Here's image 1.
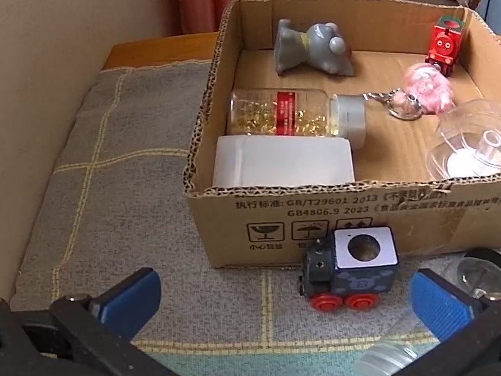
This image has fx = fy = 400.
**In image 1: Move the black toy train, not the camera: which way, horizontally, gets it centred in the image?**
left

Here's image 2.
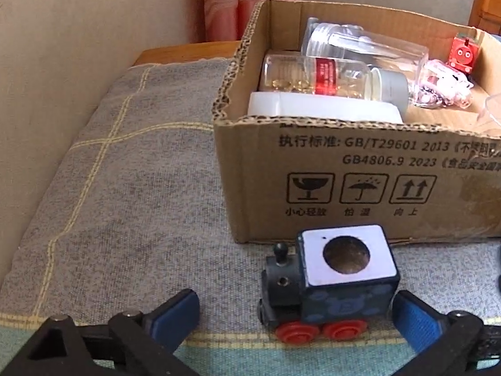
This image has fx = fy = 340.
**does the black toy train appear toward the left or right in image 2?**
right

